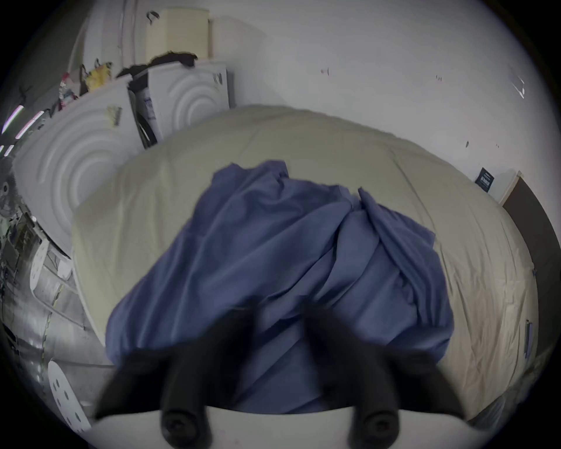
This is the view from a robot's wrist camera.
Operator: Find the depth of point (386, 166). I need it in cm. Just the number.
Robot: 28.0
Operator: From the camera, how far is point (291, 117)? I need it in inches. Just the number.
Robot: 15.2
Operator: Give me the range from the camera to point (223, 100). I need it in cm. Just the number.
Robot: 51.0
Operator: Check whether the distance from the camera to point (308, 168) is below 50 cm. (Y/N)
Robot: Y.
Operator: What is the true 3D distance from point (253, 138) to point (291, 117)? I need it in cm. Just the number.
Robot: 16.4
